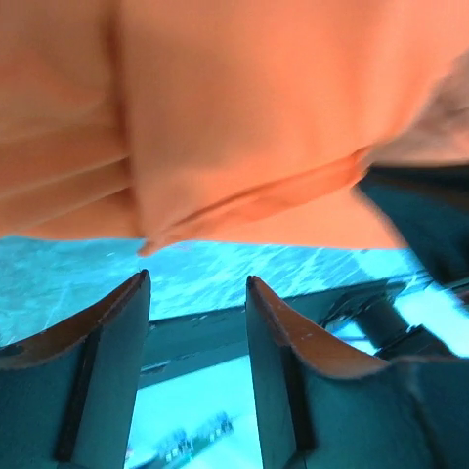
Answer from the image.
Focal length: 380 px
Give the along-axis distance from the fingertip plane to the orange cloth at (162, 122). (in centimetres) Approx. 4.3cm
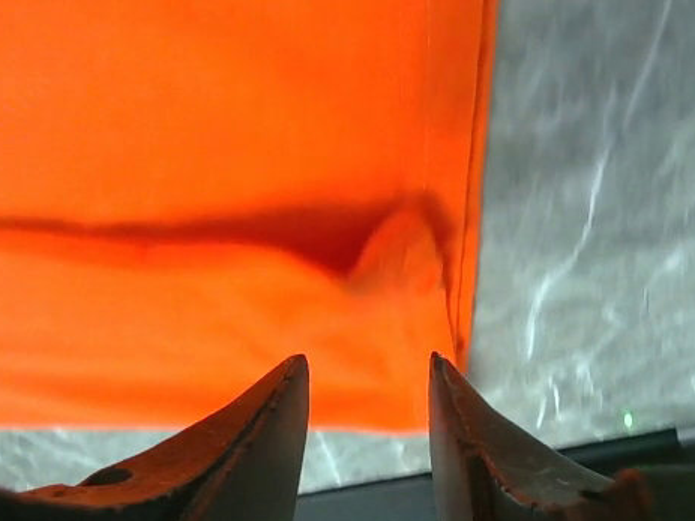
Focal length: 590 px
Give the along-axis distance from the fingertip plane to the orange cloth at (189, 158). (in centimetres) Approx. 4.5cm
